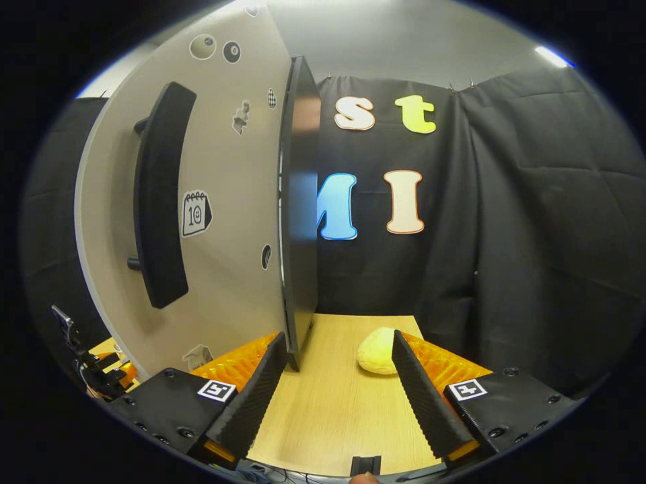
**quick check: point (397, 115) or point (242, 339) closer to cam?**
point (242, 339)

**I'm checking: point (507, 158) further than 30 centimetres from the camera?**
Yes

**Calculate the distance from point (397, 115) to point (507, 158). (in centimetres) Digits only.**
51.6

